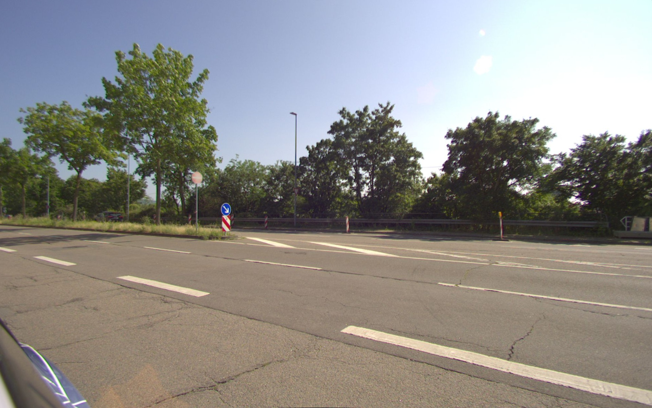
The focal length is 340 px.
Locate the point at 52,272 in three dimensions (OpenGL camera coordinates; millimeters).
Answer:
(-6351, -1612, -8023)

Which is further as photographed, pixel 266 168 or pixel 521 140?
pixel 266 168

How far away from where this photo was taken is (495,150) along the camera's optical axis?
20.8 m

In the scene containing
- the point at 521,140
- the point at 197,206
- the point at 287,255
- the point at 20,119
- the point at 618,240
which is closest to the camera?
the point at 287,255

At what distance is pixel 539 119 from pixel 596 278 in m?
17.7

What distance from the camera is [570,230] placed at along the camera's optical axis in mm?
19426

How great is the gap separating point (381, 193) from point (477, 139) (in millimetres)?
11309

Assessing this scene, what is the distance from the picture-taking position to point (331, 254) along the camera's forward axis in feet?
34.2

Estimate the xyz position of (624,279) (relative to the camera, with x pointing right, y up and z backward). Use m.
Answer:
(5.80, -1.43, -6.46)

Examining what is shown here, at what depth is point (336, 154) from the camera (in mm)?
28633

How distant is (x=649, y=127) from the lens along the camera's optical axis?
19137 mm

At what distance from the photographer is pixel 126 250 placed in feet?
40.4

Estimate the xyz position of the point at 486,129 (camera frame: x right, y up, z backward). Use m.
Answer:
(10.72, 4.60, -21.96)

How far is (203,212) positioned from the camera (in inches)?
1579

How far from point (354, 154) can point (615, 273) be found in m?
21.2

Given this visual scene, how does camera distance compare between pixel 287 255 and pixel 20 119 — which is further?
pixel 20 119

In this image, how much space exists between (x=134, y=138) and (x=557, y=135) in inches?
1040

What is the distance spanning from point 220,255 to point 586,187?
22052mm

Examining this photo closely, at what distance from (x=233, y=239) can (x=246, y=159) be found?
2348cm

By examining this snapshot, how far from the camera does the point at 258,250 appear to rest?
11.6 meters

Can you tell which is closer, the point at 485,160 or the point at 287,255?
the point at 287,255

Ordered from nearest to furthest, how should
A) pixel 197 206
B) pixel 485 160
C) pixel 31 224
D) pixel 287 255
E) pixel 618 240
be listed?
pixel 287 255, pixel 618 240, pixel 485 160, pixel 31 224, pixel 197 206

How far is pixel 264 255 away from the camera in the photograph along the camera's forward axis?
35.0 ft
